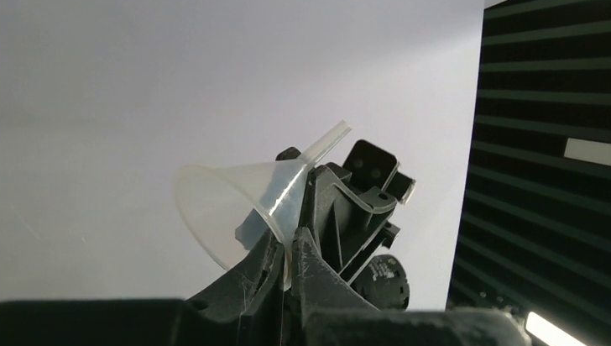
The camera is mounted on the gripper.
[request] closer to camera: point (x=73, y=118) or point (x=321, y=66)?
[reply] It's point (x=73, y=118).
[request] closer to camera: point (x=76, y=293) or point (x=252, y=265)?
[reply] It's point (x=252, y=265).
[request] Estimate the distance that separates point (x=252, y=265) and point (x=76, y=293). A rough figure will do.
[reply] 612 mm or so.
[request] How much distance separates the camera from point (x=89, y=112)? A rough figure will do.
[reply] Point (x=89, y=112) sits about 535 mm away.
[request] Tell me the distance between point (x=61, y=27) and point (x=73, y=118). A rough figure will do.
[reply] approx 128 mm
[request] please estimate depth for point (x=61, y=27)
A rough figure will do.
[reply] Around 507 mm.
[request] Give me the direct distance from point (x=232, y=65) to point (x=321, y=66). A rough figure will do.
[reply] Just about 159 mm.
[request] Compute the depth of point (x=232, y=65) in camera coordinates. A rough figure will do.
[reply] The camera is 593 mm from point (x=232, y=65).
